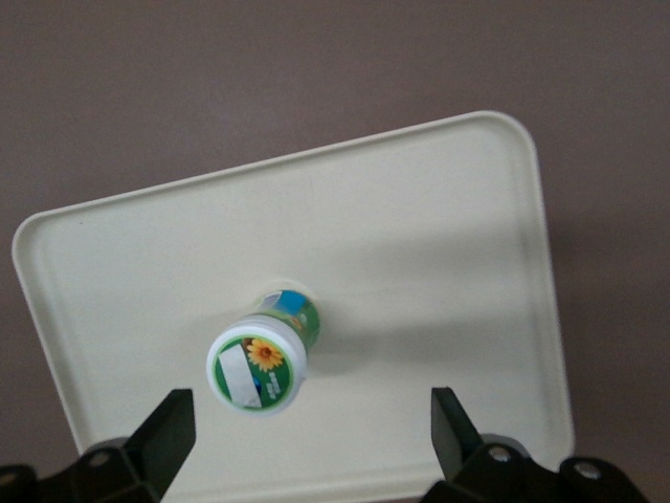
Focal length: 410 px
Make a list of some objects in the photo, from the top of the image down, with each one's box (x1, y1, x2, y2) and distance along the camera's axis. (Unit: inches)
1. white plastic tray: [14, 112, 573, 503], 11.3 in
2. white and green bottle: [206, 290, 320, 416], 8.8 in

